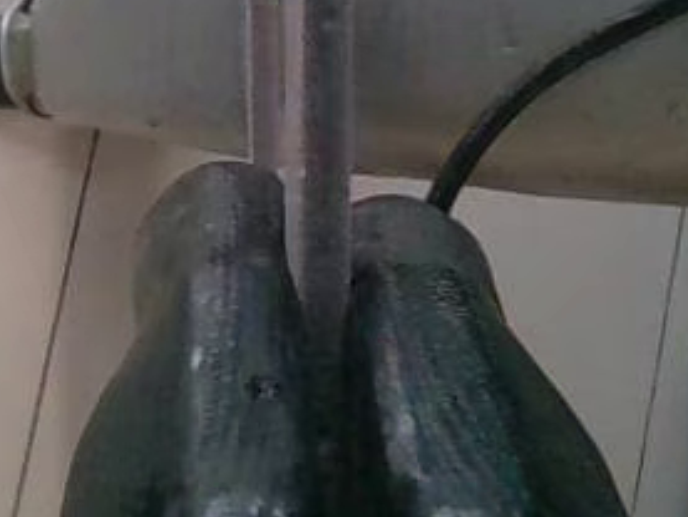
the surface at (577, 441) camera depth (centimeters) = 7.3
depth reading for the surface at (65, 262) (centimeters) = 75.8
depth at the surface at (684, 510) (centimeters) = 93.6
